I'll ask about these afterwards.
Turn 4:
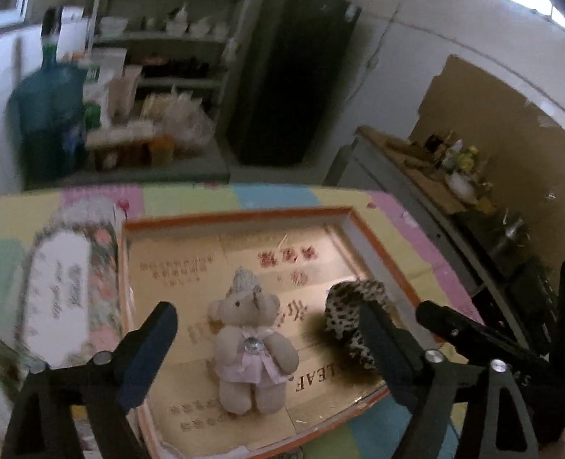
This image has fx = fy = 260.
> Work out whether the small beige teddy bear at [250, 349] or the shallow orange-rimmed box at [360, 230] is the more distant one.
shallow orange-rimmed box
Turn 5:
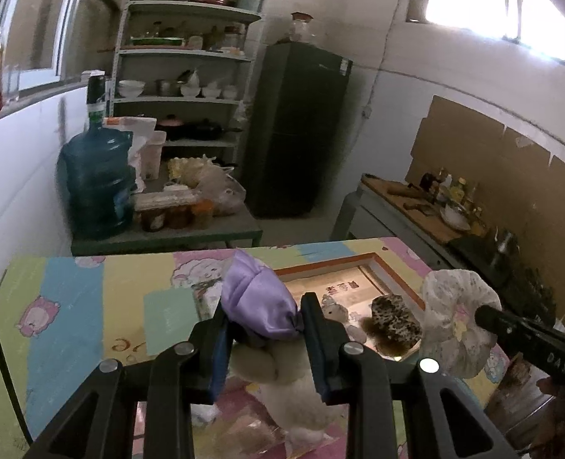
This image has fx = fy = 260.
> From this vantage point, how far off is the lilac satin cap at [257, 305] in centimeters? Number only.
9.9
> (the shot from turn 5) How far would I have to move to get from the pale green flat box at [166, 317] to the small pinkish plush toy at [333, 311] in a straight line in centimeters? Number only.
22.6
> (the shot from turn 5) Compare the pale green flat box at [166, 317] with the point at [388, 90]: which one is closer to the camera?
pale green flat box at [166, 317]
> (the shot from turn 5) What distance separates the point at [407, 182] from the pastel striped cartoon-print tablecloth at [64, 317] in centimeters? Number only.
185.2
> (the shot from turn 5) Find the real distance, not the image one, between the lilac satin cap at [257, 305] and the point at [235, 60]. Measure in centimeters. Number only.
206.8
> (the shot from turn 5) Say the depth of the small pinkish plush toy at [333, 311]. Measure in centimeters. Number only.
35.1
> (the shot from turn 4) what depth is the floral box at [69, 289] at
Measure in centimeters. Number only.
12.6
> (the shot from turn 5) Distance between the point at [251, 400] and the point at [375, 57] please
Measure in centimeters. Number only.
225.9
